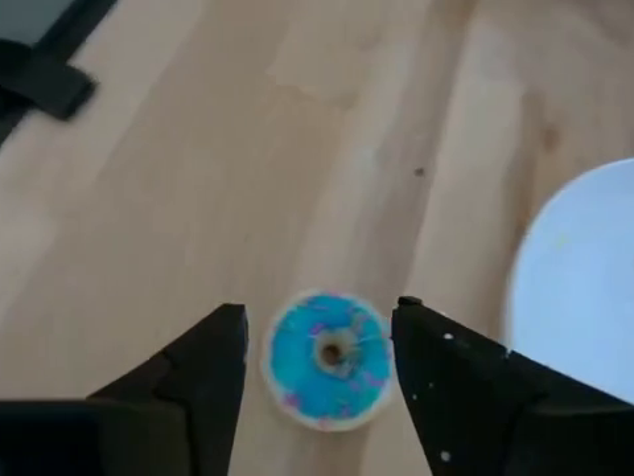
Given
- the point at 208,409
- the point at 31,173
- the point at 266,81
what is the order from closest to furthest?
1. the point at 208,409
2. the point at 31,173
3. the point at 266,81

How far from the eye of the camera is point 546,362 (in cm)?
14.9

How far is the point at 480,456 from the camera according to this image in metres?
0.07

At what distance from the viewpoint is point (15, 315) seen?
0.13m

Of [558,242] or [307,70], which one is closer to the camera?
[558,242]

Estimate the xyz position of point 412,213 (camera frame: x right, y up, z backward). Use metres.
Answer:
(0.039, 0.010, -0.179)

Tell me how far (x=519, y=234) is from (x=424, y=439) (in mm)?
121

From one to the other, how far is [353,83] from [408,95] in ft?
0.09

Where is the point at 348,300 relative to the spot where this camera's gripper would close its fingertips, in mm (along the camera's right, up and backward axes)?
(10, -2, -39)

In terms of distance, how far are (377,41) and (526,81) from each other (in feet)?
0.25

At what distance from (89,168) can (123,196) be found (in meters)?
0.02

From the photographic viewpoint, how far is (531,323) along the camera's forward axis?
15.0 cm

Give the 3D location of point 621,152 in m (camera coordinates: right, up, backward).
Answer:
(0.142, 0.040, -0.213)

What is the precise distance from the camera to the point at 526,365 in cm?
7.3

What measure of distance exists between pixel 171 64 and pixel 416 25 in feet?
0.41

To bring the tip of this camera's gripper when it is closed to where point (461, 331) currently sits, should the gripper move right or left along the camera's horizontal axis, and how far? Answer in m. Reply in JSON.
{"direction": "right", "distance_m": 0.028}

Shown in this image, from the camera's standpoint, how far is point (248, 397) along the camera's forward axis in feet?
0.46

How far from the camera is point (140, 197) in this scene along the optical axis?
15.8cm

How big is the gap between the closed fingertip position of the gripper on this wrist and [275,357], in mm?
37

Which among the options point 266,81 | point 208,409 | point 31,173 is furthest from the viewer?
point 266,81

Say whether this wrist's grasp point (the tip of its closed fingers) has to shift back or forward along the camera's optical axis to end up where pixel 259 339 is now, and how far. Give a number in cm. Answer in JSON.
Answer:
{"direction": "forward", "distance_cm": 3.8}

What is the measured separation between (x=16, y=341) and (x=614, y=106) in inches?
11.06

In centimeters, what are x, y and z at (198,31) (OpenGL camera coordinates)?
(-5.5, 9.6, -19.4)

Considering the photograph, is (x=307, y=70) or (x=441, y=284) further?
(x=307, y=70)

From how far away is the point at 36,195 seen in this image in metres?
0.15

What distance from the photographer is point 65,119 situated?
0.539ft
